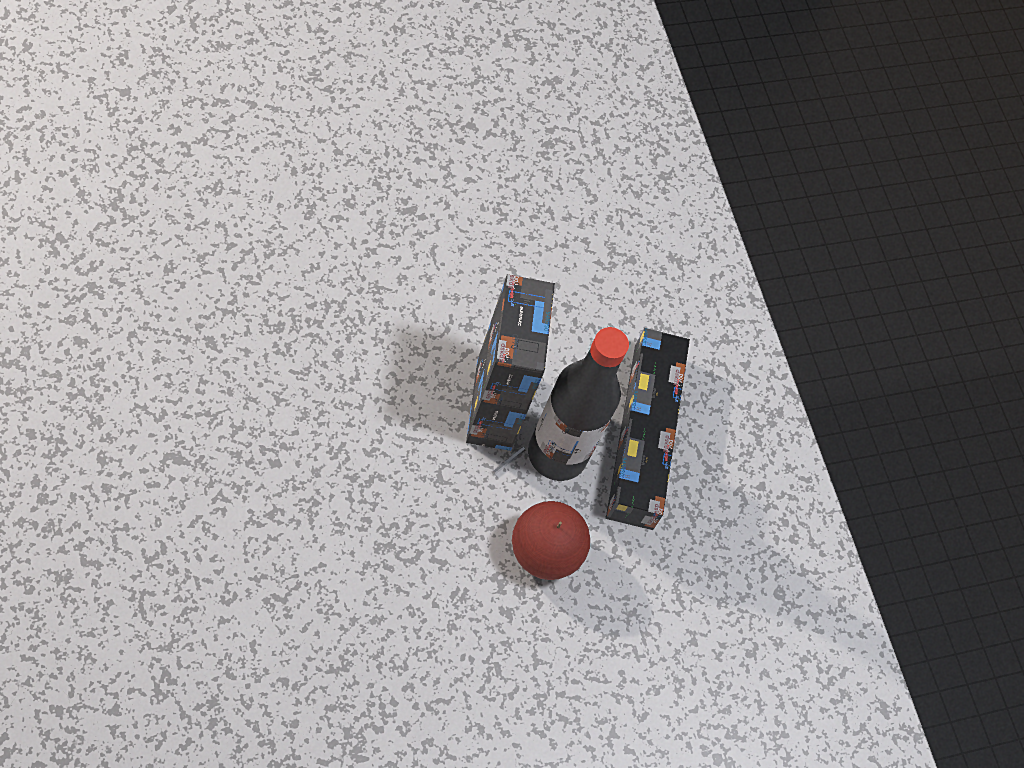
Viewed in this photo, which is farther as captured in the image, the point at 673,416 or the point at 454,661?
the point at 673,416

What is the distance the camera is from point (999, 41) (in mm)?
3130

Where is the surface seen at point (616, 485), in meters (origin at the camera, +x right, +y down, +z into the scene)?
(0.099, 0.096, 1.608)

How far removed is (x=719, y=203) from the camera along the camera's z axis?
181.4 cm

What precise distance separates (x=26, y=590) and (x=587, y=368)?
532 mm

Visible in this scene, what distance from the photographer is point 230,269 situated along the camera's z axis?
1675 mm

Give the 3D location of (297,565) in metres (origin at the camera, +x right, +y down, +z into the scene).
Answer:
(-0.196, 0.166, 1.551)

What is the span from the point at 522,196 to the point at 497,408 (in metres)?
0.30

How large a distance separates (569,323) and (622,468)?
18.4 centimetres

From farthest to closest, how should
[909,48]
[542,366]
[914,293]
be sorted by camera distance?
[909,48] → [914,293] → [542,366]

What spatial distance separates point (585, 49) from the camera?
187.5 cm

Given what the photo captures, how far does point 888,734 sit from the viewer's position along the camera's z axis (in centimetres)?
157.9

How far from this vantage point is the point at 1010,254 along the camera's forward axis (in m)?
2.92

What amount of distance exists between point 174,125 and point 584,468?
1.806ft

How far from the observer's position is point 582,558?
1.55 m

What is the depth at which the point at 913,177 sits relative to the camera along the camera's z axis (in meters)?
2.95

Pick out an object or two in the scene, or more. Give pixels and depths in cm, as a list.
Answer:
- box (510, 362): 148.6 cm

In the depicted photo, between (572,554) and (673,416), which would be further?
(673,416)
